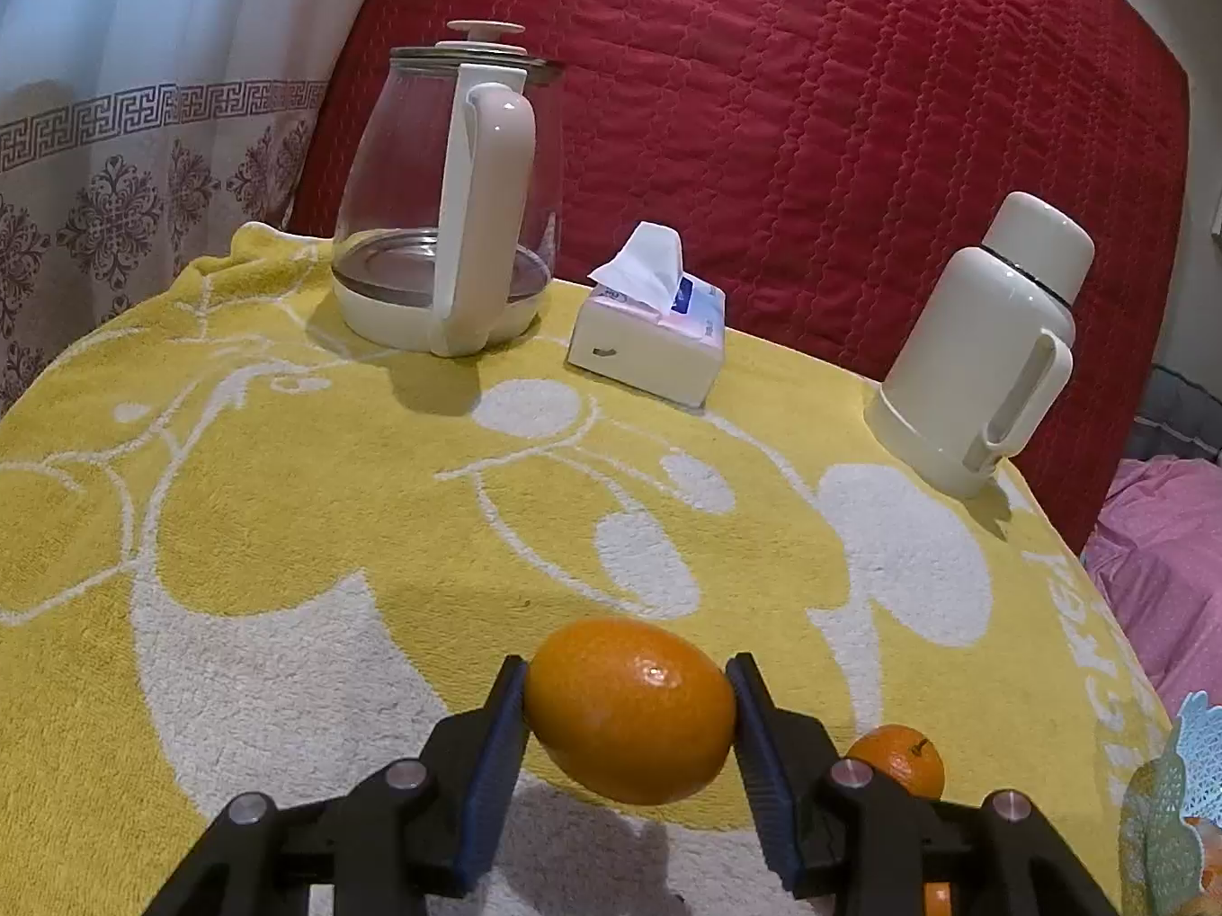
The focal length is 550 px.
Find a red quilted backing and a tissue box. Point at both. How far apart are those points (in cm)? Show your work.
Red quilted backing: at (815, 114), depth ≈ 66.7 cm
Tissue box: at (648, 330), depth ≈ 32.4 cm
Gap in the image plane ≈ 61.2 cm
Depth gap = 66.7 − 32.4 = 34.3 cm
Total distance = √(gap in the image plane² + depth gap²) = √(61.2² + 34.3²) = 70.2 cm
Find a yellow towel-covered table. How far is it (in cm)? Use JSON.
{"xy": [275, 519], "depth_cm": 18.7}
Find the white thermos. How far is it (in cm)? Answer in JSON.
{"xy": [985, 357], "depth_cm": 33.1}
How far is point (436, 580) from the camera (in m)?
0.20
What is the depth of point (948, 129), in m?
0.66
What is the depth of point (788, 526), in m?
0.28
